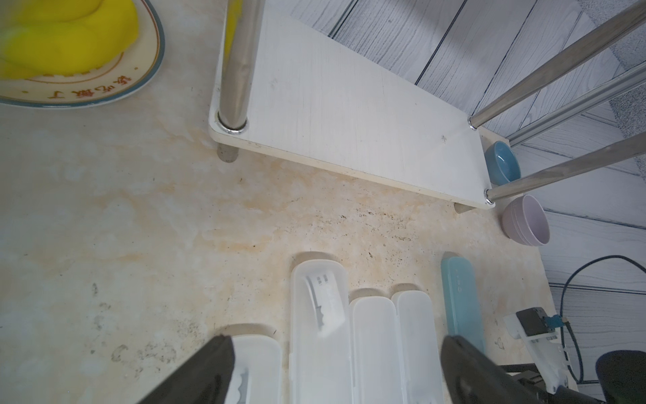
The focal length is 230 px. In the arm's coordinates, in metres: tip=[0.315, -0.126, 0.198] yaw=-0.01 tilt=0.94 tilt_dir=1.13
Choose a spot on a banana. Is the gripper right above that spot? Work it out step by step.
Banana: pixel (72, 46)
Spot straight below the gripper: (248, 318)
Offset right in the image ~ -0.174 m
Offset up in the image ~ 0.205 m
Image right, in the arm's axes = (cos(yaw), sin(yaw)) = (cos(-0.01), sin(-0.01)) = (1.000, -0.010)
Image up, in the arm's axes = (-sin(yaw), cos(yaw)) = (0.010, 1.000)
Move = offset right * image right + offset up * image up = -0.174 * (1.000, -0.010) + 0.205 * (0.010, 1.000) = (-0.172, 0.207) m
Target = tip + move = (0.315, -0.126) + (-0.172, 0.207) = (0.143, 0.081) m
Length of the move = sqrt((-0.172)**2 + 0.207**2) = 0.269 m
Lined up (within 0.02 m)? 0.269 >= 0.02, so no
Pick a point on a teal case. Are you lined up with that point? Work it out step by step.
Teal case: pixel (461, 302)
Spot straight below the gripper: (248, 318)
Offset right in the image ~ 0.370 m
Offset up in the image ~ 0.015 m
Image right, in the arm's axes = (cos(yaw), sin(yaw)) = (cos(-0.01), sin(-0.01)) = (1.000, -0.010)
Image up, in the arm's axes = (-sin(yaw), cos(yaw)) = (0.010, 1.000)
Move = offset right * image right + offset up * image up = 0.370 * (1.000, -0.010) + 0.015 * (0.010, 1.000) = (0.370, 0.011) m
Target = tip + move = (0.315, -0.126) + (0.370, 0.011) = (0.685, -0.115) m
Length of the move = sqrt(0.370**2 + 0.011**2) = 0.370 m
Lined up (within 0.02 m)? 0.370 >= 0.02, so no
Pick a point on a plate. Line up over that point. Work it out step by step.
Plate: pixel (108, 83)
Spot straight below the gripper: (248, 318)
Offset right in the image ~ -0.163 m
Offset up in the image ~ 0.213 m
Image right, in the arm's axes = (cos(yaw), sin(yaw)) = (cos(-0.01), sin(-0.01)) = (1.000, -0.010)
Image up, in the arm's axes = (-sin(yaw), cos(yaw)) = (0.010, 1.000)
Move = offset right * image right + offset up * image up = -0.163 * (1.000, -0.010) + 0.213 * (0.010, 1.000) = (-0.161, 0.215) m
Target = tip + move = (0.315, -0.126) + (-0.161, 0.215) = (0.154, 0.089) m
Length of the move = sqrt((-0.161)**2 + 0.215**2) = 0.269 m
Lined up before moving (within 0.02 m)? 0.269 >= 0.02, so no
